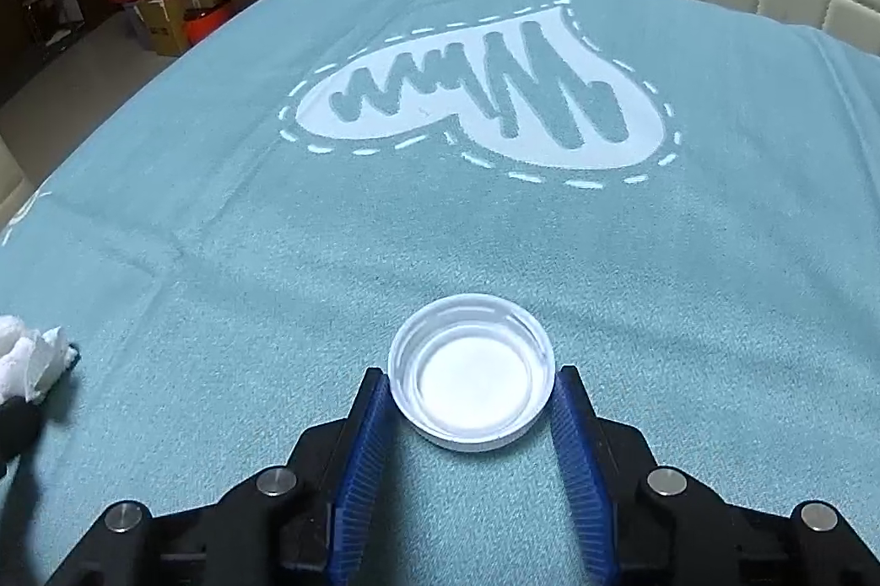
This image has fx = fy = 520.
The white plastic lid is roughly 4.0 centimetres across.
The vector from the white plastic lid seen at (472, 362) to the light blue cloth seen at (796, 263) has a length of 11.2 centimetres.
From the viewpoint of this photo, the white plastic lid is 12.8 centimetres away.
